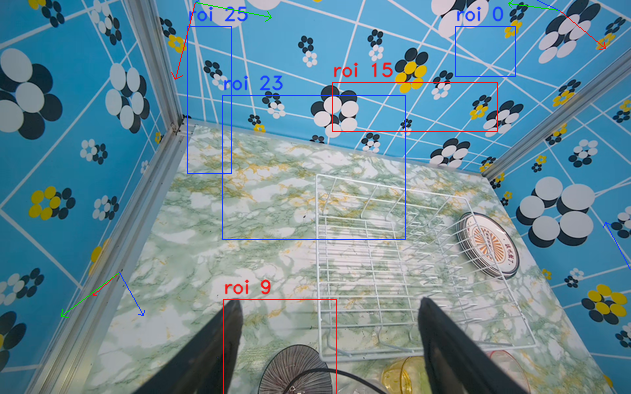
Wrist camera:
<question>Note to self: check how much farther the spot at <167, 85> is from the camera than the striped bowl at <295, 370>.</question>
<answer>7.4 in</answer>
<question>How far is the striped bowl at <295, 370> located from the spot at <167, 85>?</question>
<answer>25.9 in</answer>
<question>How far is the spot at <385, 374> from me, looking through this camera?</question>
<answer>16.8 in</answer>
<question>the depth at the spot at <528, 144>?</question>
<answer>32.8 in</answer>
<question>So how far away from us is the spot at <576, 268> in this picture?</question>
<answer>26.9 in</answer>
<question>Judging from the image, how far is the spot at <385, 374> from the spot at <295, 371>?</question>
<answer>7.2 in</answer>
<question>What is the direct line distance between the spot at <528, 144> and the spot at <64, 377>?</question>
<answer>51.4 in</answer>
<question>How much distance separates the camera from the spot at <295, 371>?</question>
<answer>14.4 in</answer>
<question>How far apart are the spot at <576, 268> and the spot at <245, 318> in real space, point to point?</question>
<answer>37.8 in</answer>
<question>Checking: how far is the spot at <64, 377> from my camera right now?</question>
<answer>13.0 in</answer>
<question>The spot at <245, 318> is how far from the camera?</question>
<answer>16.4 in</answer>
